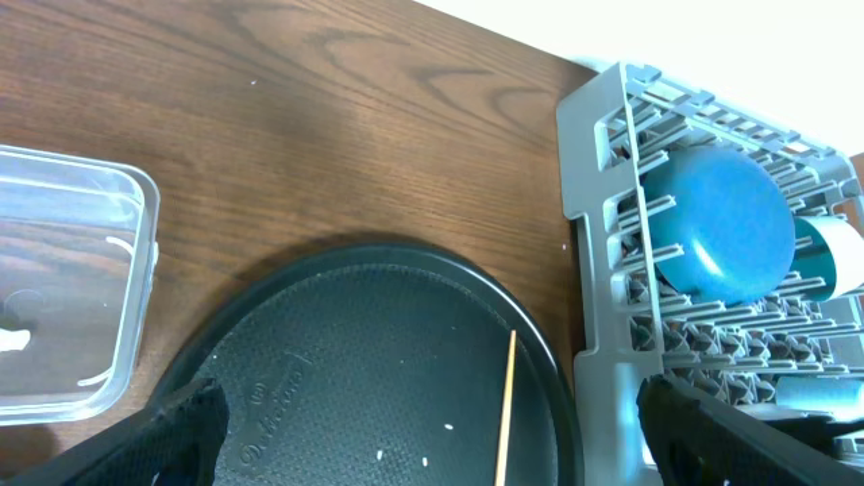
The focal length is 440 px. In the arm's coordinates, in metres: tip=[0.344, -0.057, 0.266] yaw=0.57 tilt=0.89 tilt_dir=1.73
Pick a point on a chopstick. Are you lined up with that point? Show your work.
Chopstick: pixel (510, 355)
Where the gripper would land if lowered straight down: (270, 395)
Error right in the image ≈ 0.214 m
Error up in the image ≈ 0.037 m
Image right, in the arm's axes = (cos(yaw), sin(yaw)) = (cos(0.57), sin(0.57)) = (0.842, 0.540)
Image up, in the arm's axes = (-sin(yaw), cos(yaw)) = (-0.540, 0.842)
Move = error right × image right + error up × image up = 0.214 × (0.842, 0.540) + 0.037 × (-0.540, 0.842) = (0.160, 0.147) m
Target = tip + move = (0.344, -0.057) + (0.160, 0.147) = (0.504, 0.090) m
Length of the move = √(0.160² + 0.147²) = 0.217 m
Lined up (within 0.02 m)? 0.217 ≥ 0.02, so no
